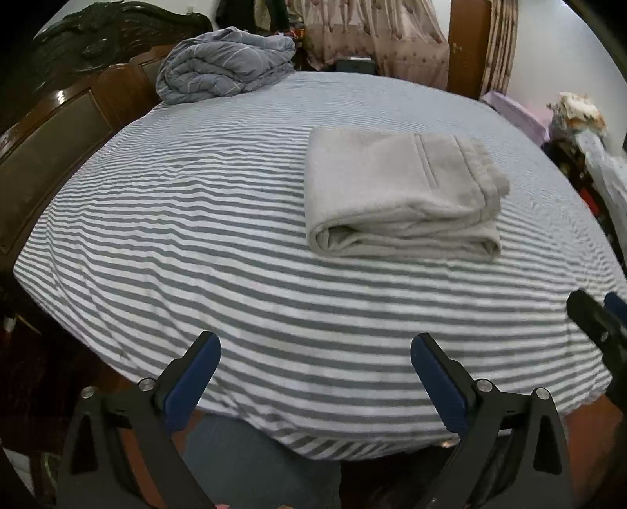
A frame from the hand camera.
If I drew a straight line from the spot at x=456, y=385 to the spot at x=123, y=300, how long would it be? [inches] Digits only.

12.4

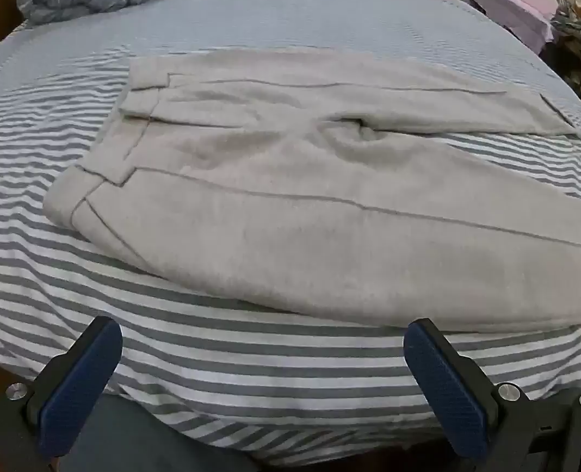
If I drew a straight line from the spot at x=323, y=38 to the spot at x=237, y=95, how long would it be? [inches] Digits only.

10.8

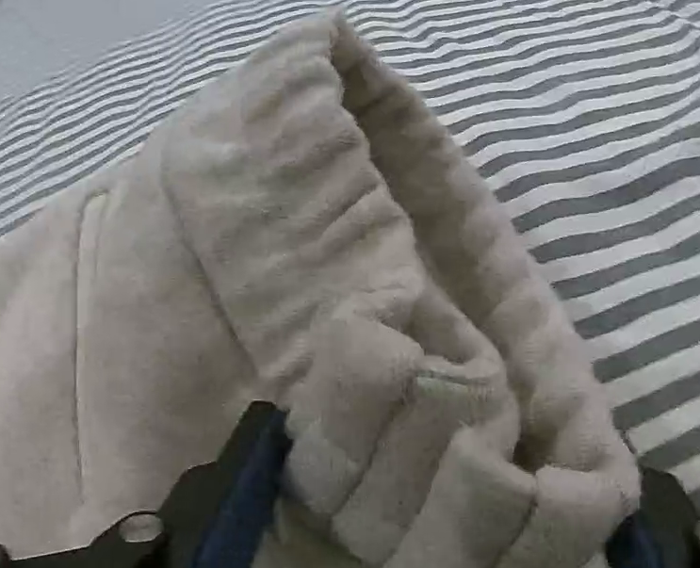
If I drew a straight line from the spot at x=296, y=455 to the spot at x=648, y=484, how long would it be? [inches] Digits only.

2.4

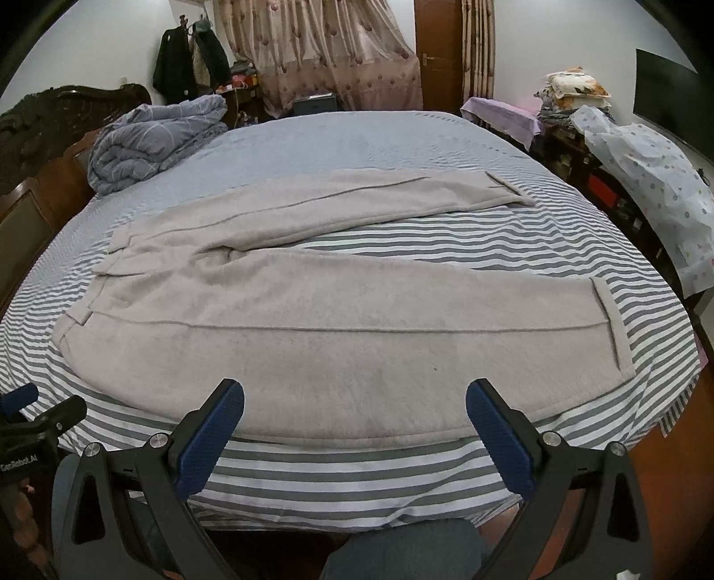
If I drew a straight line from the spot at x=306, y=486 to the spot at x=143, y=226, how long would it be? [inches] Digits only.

22.3

